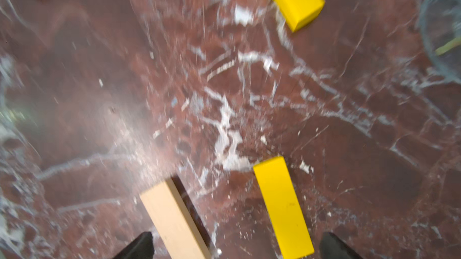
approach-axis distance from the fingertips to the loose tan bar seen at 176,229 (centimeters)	5
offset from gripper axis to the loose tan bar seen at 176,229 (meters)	left by 0.06, then down by 0.06
